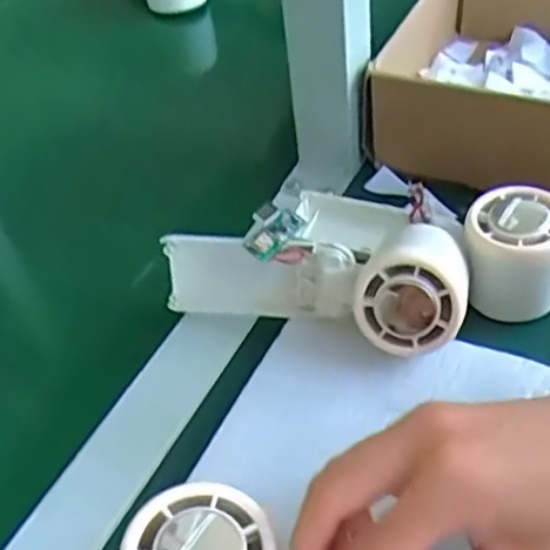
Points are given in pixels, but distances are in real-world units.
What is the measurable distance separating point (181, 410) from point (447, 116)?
23.6cm

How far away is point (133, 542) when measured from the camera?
0.865ft

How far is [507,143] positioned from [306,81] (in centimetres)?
13.0

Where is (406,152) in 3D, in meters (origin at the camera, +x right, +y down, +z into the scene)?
(0.087, -0.080, 0.488)

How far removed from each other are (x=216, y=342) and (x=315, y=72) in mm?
179

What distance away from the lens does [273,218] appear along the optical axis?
0.392m

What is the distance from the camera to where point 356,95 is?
18.68 inches

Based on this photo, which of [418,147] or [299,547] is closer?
[299,547]

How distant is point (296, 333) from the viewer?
405 mm

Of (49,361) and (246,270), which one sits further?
(49,361)

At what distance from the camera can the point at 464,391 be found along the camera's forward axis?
1.191ft

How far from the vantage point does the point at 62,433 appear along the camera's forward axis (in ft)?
2.863

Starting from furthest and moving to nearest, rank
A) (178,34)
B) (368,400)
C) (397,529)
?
(178,34) → (368,400) → (397,529)

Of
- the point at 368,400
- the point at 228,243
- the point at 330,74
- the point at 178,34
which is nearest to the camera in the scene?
the point at 368,400

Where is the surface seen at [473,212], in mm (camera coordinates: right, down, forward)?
(106, -34, 392)

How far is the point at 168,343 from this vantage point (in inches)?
16.69

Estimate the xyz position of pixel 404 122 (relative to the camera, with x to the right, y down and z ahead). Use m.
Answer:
(0.082, -0.095, 0.471)

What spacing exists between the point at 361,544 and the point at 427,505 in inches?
1.23

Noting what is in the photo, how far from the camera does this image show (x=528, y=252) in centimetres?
36.9

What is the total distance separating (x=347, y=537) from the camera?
251 mm

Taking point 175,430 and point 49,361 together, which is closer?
point 175,430

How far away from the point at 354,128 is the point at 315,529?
0.301 metres

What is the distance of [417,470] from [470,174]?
0.946 feet
